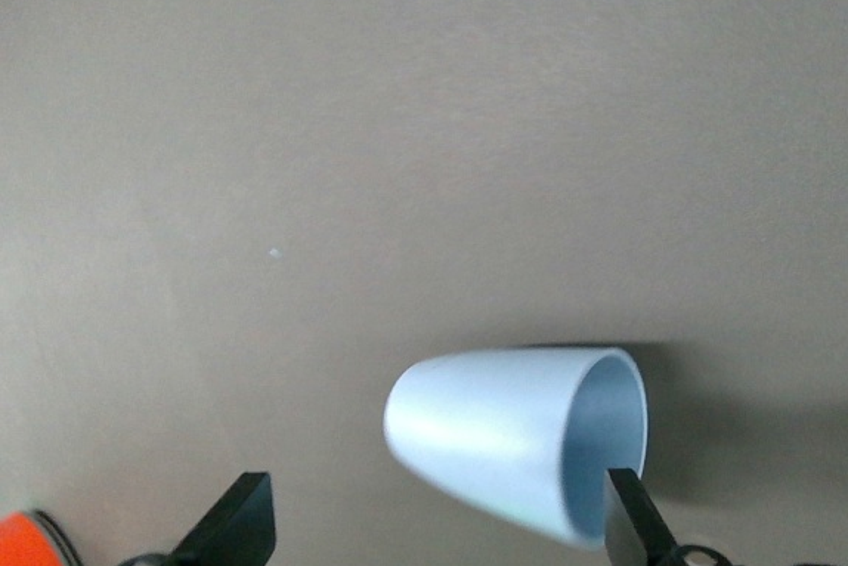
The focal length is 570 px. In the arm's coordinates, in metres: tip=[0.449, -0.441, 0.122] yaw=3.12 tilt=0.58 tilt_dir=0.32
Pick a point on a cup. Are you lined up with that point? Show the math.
Cup: pixel (474, 426)
Going straight down, the gripper lands at: (530, 424)
Gap right in the picture ≈ -0.027 m
Gap up in the picture ≈ -0.010 m
Picture right, in the arm's axes = (cos(yaw), sin(yaw)) = (cos(3.12), sin(3.12)) = (-1.000, 0.022)
Picture up, in the arm's axes = (-sin(yaw), cos(yaw)) = (-0.022, -1.000)
Move = gap right * picture right + gap up * picture up = -0.027 * (-1.000, 0.022) + (-0.010) * (-0.022, -1.000) = (0.027, 0.009) m
Goal = tip + move = (0.449, -0.441) + (0.027, 0.009) = (0.476, -0.432) m
Distance to move = sqrt(0.027^2 + 0.009^2) = 0.028 m
Lined up (within 0.02 m)? 0.028 >= 0.02, so no
